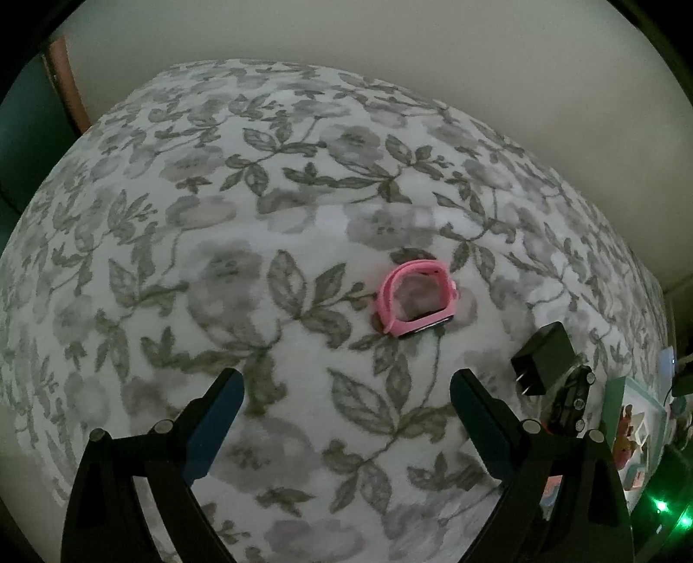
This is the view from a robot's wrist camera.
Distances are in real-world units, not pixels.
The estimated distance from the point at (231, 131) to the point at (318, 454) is 318mm.
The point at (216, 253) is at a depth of 182mm.
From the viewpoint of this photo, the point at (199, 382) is 152mm away.
